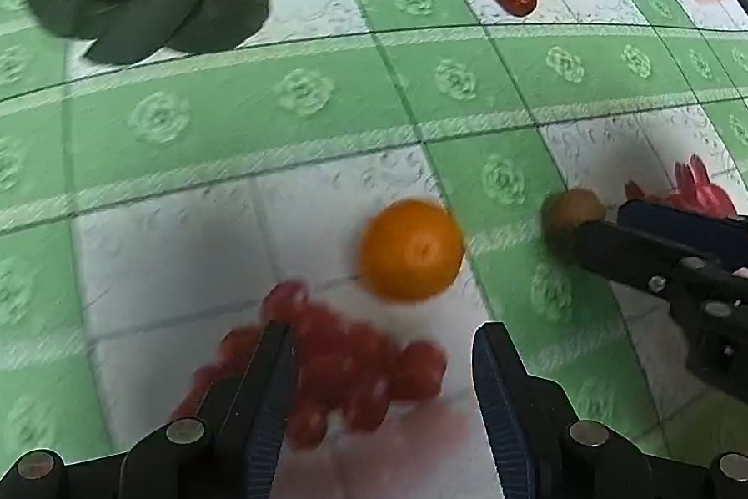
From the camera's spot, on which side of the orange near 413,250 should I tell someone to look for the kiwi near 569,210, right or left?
right

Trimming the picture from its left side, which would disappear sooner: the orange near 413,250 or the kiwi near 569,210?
the orange

